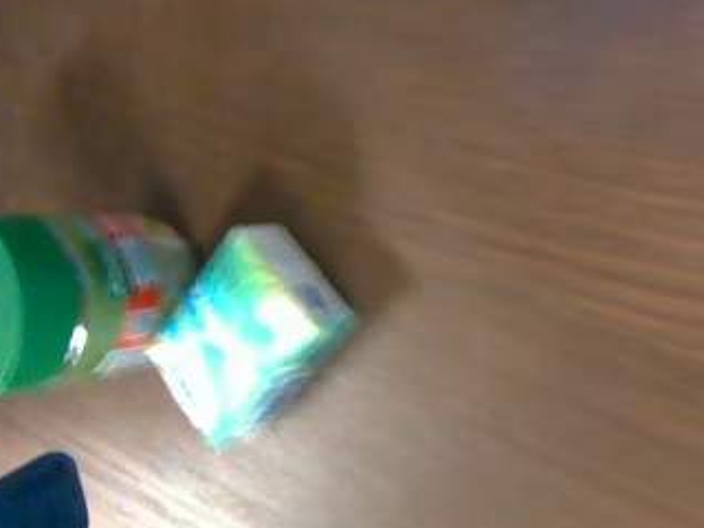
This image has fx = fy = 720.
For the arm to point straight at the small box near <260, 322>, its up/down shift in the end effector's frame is 0.065 m down.
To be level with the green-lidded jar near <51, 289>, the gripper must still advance 0.143 m.
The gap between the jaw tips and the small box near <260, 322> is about 0.172 m.
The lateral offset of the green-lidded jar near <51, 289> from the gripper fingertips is 0.128 m to the left.
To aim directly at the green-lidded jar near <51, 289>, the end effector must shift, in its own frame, down.
